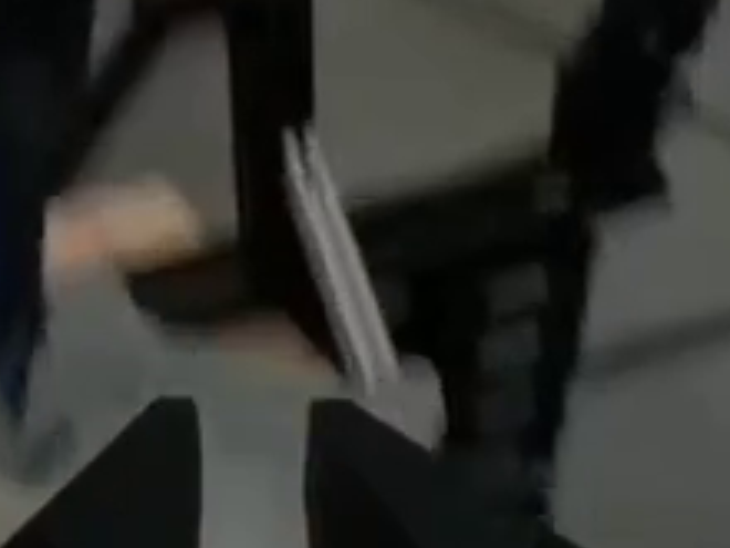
pixel (396,21) z-depth ... 3.44 m.
sensor-to-pixel (549,31) distance ... 3.35 m.
lens-to-pixel (642,267) distance ... 2.34 m.
z offset pixel (469,94) from pixel (705,14) ... 2.29 m.
distance between pixel (642,267) and pixel (396,21) ... 1.43 m.
